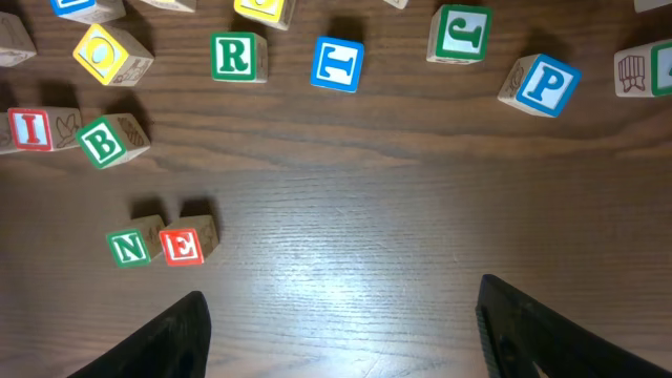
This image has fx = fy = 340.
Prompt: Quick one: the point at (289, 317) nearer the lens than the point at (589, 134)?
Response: no

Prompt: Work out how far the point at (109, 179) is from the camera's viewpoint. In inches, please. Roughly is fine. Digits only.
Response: 11

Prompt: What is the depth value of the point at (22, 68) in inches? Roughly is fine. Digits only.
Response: 10

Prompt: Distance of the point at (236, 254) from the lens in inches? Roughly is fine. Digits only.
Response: 11

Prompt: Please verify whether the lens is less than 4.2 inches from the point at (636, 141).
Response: no

